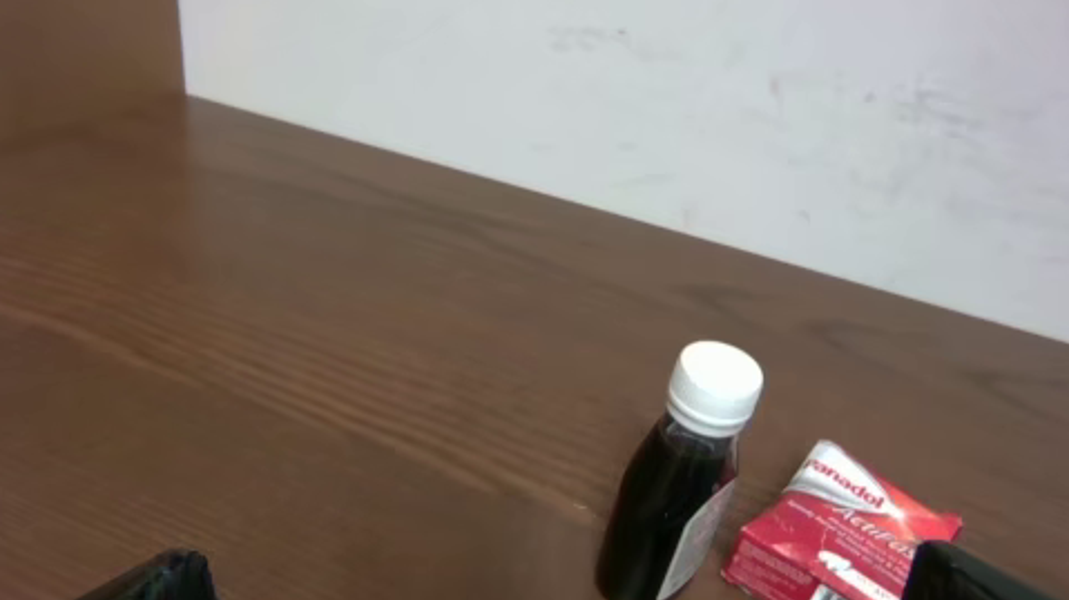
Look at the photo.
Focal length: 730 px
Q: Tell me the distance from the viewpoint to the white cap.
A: 23.9 cm
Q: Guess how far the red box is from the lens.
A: 28.6 cm
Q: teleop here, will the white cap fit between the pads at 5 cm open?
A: yes
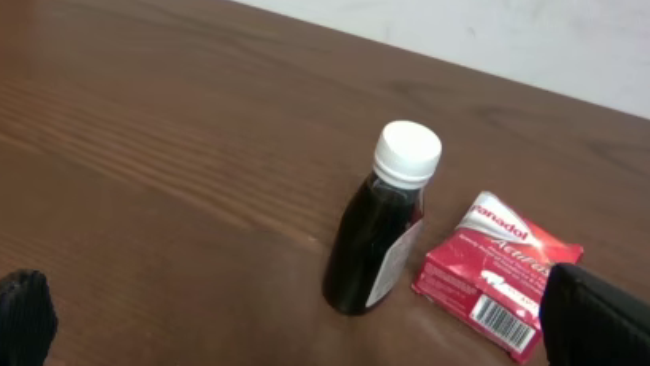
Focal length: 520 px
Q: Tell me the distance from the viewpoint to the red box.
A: 28.6 cm
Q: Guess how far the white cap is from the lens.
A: 23.9 cm
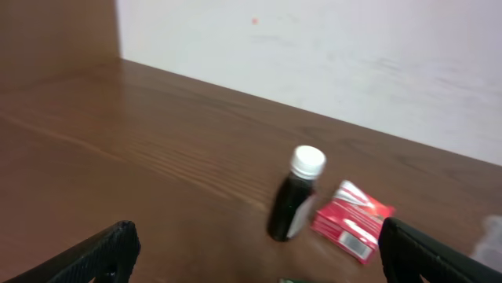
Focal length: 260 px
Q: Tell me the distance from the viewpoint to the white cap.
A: 24.3 cm
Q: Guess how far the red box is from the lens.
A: 28.8 cm
